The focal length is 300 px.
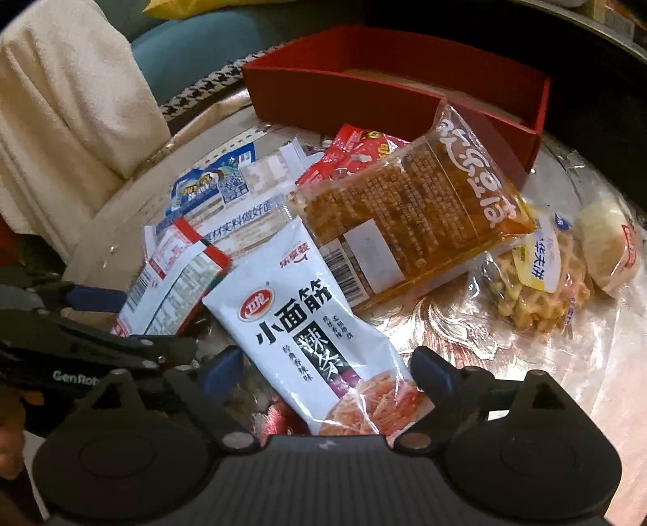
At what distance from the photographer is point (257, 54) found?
29.7cm

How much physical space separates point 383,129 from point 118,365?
23.7cm

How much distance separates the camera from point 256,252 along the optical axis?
0.534 feet

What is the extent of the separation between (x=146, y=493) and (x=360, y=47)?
468mm

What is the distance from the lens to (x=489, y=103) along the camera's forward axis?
0.910ft

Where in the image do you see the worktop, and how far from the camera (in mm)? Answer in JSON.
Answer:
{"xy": [559, 352], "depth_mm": 140}

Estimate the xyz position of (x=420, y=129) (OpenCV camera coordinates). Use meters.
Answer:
(0.070, -0.113, 0.197)

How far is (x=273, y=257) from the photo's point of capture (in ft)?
0.516

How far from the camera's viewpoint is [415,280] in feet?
0.497

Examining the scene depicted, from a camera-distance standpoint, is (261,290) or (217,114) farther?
(217,114)

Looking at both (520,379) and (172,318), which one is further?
(172,318)

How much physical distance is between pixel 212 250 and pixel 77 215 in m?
0.297

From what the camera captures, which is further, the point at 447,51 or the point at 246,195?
the point at 447,51

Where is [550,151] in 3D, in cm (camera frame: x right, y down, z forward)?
(23.9, -13.9, 23.4)

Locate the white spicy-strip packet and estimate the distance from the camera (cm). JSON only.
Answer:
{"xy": [307, 336], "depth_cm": 14.7}

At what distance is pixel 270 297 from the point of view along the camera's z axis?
0.500ft

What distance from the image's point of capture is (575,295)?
131 mm

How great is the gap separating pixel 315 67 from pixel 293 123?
122 mm

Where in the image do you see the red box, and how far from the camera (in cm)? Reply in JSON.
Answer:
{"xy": [388, 93], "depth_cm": 18.9}

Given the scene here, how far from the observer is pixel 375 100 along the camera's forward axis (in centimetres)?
20.2
